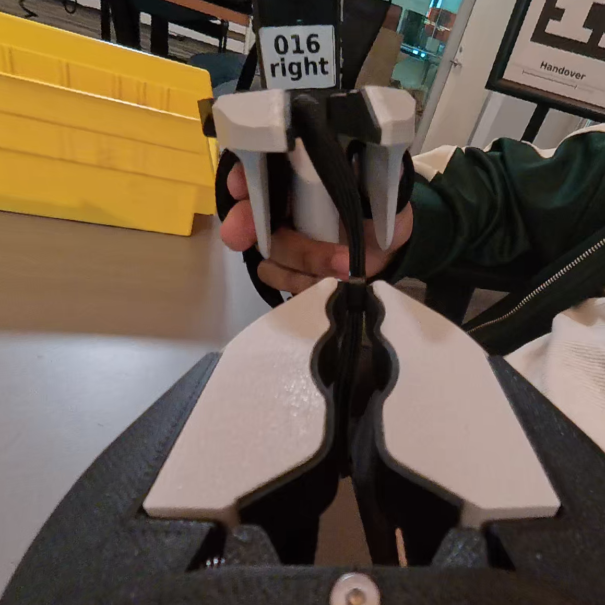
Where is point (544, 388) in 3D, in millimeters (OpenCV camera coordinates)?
(145, 51, 228)

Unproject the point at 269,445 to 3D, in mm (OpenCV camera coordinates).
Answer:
(-5, 25, 75)

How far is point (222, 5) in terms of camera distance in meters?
1.529

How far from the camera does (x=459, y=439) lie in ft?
0.232

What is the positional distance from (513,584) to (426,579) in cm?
1.1

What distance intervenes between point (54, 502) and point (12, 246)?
209 millimetres

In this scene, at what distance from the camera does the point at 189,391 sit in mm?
89

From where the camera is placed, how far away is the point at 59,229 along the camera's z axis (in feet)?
1.170

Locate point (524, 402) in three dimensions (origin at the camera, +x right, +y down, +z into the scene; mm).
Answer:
(44, 20, 76)

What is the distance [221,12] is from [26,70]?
123.3 cm

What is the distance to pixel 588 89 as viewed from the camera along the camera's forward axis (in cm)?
70.7

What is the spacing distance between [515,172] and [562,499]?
400 mm

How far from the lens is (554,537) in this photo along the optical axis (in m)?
0.054

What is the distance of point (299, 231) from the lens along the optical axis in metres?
0.217

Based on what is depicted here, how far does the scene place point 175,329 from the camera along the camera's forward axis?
0.944ft

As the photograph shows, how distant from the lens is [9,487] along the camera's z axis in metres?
0.189
